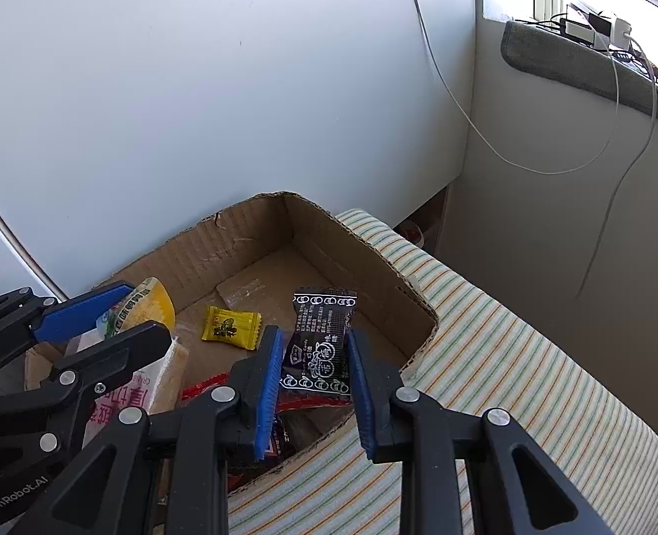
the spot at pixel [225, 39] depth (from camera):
6.2 in
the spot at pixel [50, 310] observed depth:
3.7 in
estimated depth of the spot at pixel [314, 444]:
4.4 in
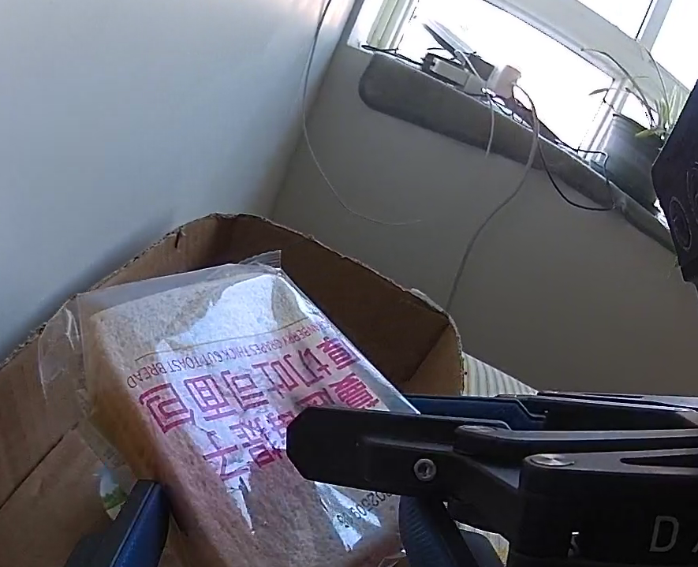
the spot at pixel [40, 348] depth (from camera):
5.4 in
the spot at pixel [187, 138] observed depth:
10.2 in
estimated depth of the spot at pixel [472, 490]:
3.1 in
